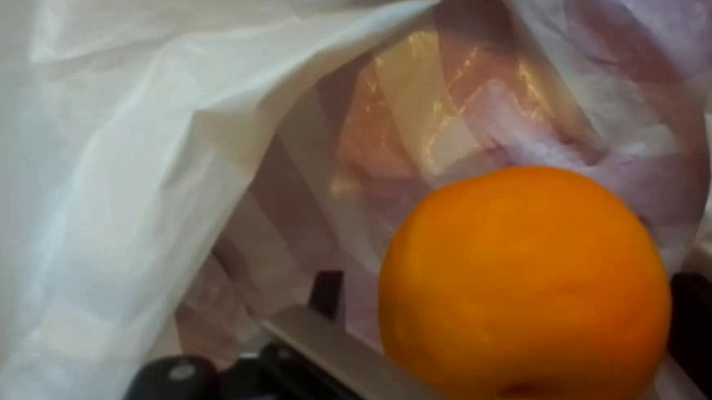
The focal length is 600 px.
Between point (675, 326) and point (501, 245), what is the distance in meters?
0.06

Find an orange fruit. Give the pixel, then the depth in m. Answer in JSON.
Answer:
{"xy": [522, 295], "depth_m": 0.123}

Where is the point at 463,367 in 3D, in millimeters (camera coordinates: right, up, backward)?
(23, -36, -126)

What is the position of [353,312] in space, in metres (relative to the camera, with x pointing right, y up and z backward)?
(-0.001, -0.040, -0.211)

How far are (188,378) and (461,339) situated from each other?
56 millimetres

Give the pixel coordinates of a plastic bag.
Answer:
(113, 181)

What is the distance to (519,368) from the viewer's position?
0.12 meters

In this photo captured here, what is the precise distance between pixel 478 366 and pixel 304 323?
3.9 cm

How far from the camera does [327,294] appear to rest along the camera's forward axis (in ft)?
0.46

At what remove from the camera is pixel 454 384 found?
5.04 inches

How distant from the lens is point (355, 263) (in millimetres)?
205

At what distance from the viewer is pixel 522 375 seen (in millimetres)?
125

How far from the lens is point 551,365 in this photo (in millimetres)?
124

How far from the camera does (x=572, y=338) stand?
0.399 feet

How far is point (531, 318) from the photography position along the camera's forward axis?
0.402 ft
